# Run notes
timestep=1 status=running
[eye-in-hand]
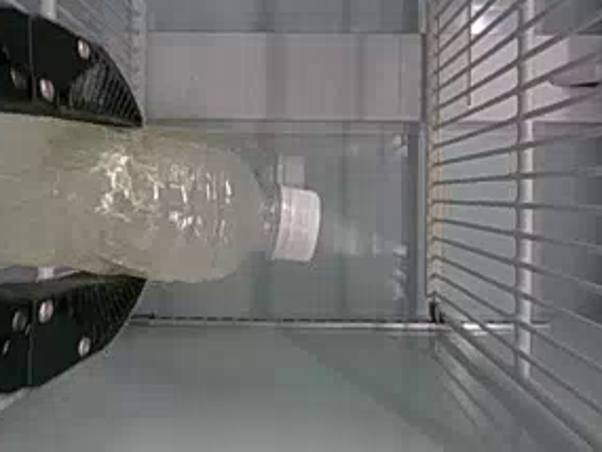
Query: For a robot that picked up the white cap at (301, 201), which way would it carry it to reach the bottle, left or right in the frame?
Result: Left
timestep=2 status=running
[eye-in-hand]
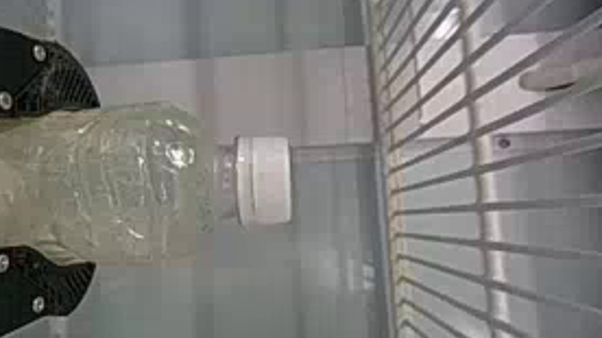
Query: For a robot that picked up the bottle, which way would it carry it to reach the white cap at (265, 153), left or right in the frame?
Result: Right
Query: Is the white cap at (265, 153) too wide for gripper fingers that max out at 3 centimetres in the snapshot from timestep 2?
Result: No
